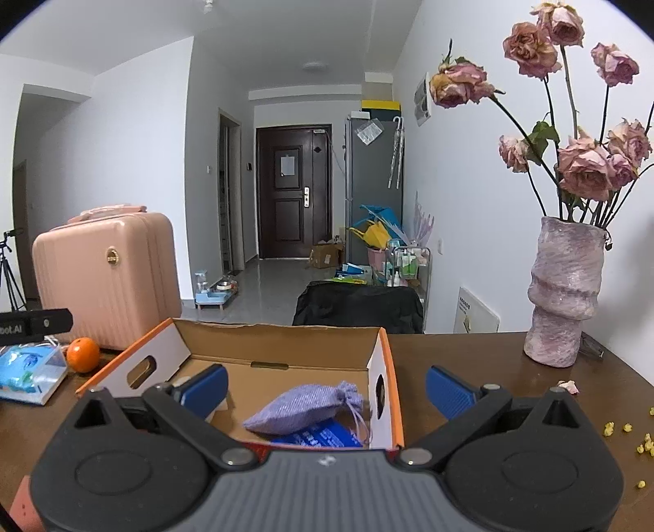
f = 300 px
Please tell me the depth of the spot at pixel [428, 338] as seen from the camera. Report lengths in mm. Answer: That's 538 millimetres.
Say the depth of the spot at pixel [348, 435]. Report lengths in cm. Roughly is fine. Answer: It's about 28 centimetres away.
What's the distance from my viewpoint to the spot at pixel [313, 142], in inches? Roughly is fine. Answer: Its depth is about 168 inches.
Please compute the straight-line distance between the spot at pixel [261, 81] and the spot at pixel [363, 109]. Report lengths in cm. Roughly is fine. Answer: Around 184 centimetres.
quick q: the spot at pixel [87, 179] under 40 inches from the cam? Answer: No
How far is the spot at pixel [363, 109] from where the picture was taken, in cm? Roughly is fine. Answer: It's 268 centimetres away.
